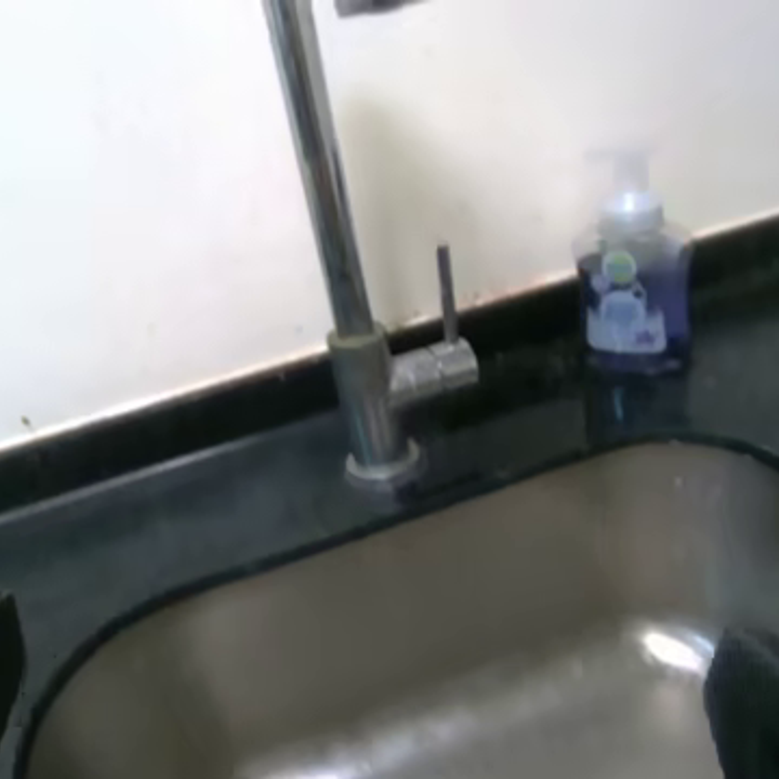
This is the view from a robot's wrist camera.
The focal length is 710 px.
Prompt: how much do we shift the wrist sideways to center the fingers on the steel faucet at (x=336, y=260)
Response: 0.024 m left

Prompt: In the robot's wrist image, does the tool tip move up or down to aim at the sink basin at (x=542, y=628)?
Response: down

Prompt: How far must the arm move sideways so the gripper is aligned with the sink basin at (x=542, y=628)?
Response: 0.111 m right

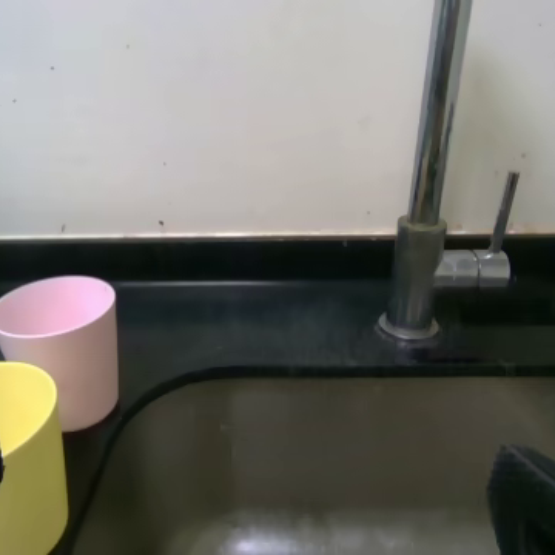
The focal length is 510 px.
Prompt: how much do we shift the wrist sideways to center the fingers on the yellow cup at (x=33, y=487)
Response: 0.097 m left

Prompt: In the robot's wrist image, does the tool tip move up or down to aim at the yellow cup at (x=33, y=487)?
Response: down

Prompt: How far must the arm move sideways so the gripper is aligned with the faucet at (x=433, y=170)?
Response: 0.140 m right

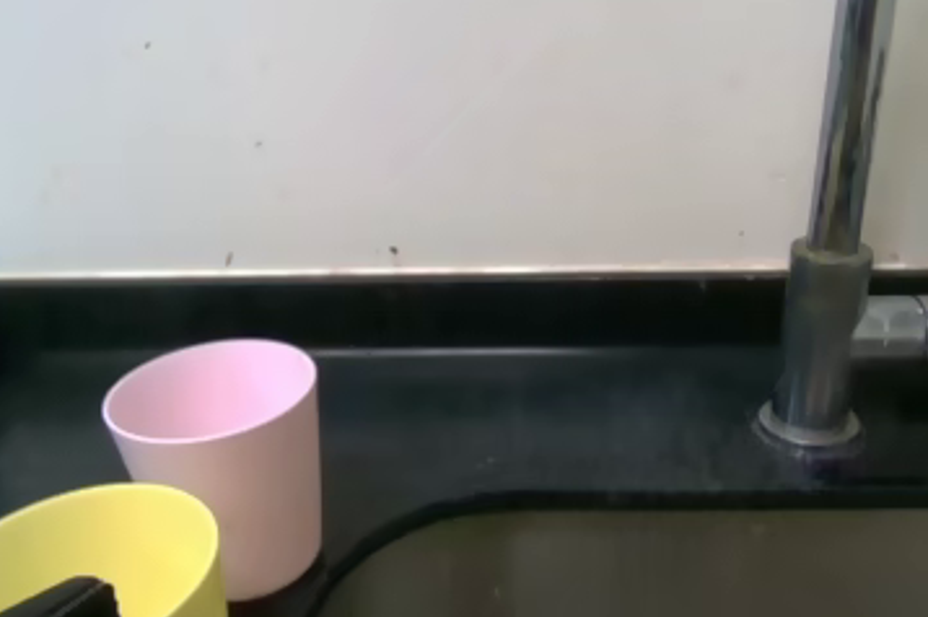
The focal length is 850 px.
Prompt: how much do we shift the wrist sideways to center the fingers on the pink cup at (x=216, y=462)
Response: 0.114 m left

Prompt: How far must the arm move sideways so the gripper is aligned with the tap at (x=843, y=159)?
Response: 0.137 m right

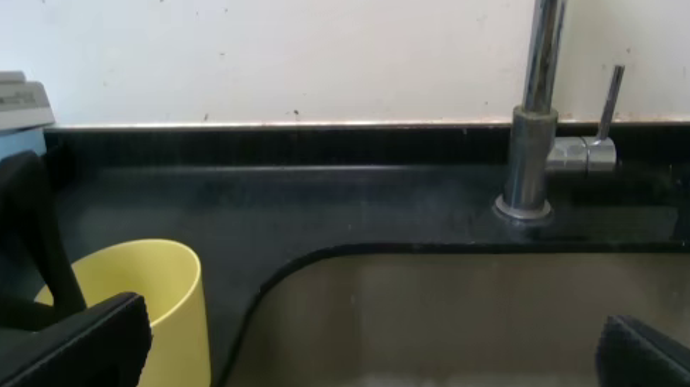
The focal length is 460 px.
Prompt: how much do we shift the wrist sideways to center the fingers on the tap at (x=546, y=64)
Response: 0.140 m right

